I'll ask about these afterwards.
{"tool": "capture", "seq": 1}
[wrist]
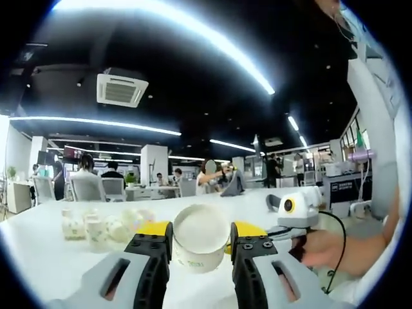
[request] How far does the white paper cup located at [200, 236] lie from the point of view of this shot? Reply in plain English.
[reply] Looks like 0.09 meters.
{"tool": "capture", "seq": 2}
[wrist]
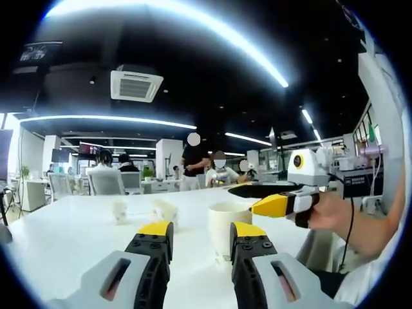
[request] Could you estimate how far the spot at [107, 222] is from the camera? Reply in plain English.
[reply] Looks like 0.37 meters.
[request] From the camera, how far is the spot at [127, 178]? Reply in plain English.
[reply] The depth is 1.88 meters.
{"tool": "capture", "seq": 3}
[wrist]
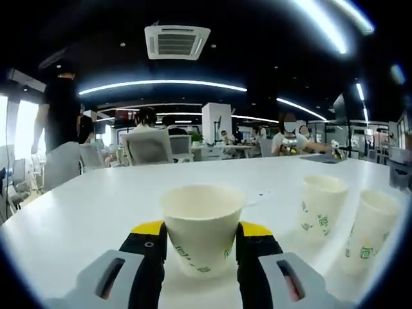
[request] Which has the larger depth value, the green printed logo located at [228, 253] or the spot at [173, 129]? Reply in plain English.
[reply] My answer is the spot at [173, 129].
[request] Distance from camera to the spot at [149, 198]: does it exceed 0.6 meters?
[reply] Nope
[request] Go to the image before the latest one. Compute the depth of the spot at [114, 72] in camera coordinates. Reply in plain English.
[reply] Somewhere near 1.38 meters.
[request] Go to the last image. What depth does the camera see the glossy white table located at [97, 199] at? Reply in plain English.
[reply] Around 0.27 meters.
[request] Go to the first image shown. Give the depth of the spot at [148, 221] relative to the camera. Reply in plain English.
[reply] The spot at [148, 221] sits about 0.36 meters away.
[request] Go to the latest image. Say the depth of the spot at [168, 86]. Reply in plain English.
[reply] It's about 3.52 meters away.
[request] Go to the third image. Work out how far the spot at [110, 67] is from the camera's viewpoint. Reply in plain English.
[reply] The spot at [110, 67] sits about 1.98 meters away.
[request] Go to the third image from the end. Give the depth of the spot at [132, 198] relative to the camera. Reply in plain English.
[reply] The spot at [132, 198] sits about 2.32 meters away.
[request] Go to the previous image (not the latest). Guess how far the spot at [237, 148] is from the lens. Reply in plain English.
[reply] Its depth is about 5.37 meters.
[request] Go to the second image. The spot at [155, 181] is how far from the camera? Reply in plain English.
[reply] The depth is 2.63 meters.
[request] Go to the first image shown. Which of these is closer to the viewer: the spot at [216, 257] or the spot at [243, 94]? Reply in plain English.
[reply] The nearer one is the spot at [216, 257].
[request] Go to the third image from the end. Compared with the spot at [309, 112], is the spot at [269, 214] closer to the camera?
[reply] Yep
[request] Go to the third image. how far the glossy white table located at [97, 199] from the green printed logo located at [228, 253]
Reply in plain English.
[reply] I get 0.36 meters.
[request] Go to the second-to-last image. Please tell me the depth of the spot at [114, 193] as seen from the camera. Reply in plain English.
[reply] 1.17 meters.
